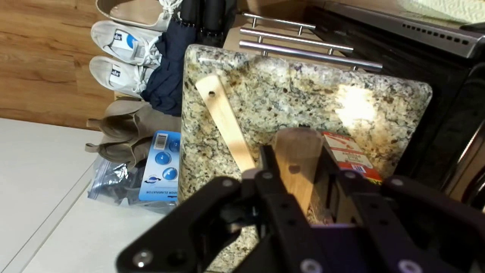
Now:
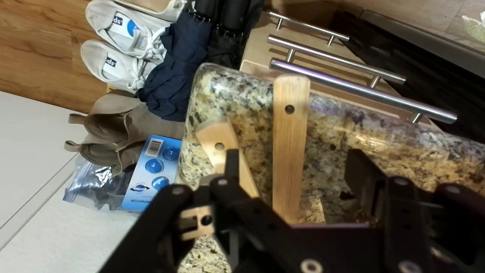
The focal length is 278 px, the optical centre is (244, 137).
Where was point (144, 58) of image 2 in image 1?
[144, 65]
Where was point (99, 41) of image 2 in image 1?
[104, 56]
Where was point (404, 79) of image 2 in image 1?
[351, 49]
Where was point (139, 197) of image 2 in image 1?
[152, 188]
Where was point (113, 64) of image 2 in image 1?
[117, 74]
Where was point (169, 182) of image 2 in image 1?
[178, 171]
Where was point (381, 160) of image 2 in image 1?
[320, 95]
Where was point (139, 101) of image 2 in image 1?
[144, 102]
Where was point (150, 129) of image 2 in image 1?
[155, 125]
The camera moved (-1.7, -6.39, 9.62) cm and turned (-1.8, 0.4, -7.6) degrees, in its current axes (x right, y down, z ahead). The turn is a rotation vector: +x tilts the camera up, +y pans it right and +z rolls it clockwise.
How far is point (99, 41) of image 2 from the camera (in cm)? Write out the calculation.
Same point in image 1: (104, 56)
Lens distortion: small
Corrected for the turn = (104, 56) rotated by (1.8, -0.4, 7.6) degrees = (113, 28)
Shift in x = 113 - 99 = 14 px
Pixels from centre = 113 - 244 = -131 px
Depth = (focal length × move right - pixels from centre × move ahead) / shift = (278 × (-1.7) - (-131) × 9.62) / 14 = (-472.6 - (-1260.22)) / 14 = 787.62 / 14 = 56.3 cm
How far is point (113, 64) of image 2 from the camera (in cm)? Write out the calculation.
Same point in image 1: (117, 74)
Lens distortion: small
Corrected for the turn = (117, 74) rotated by (1.8, -0.4, 7.6) degrees = (124, 48)
Shift in y = 48 - 64 = -16 px
Pixels from centre = 48 - 137 = -89 px
Depth = (focal length × move down - pixels from centre × move ahead) / shift = (278 × (-6.39) - (-89) × 9.62) / (-16) = (-1776.42 - (-856.18)) / (-16) = -920.24 / (-16) = 57.5 cm
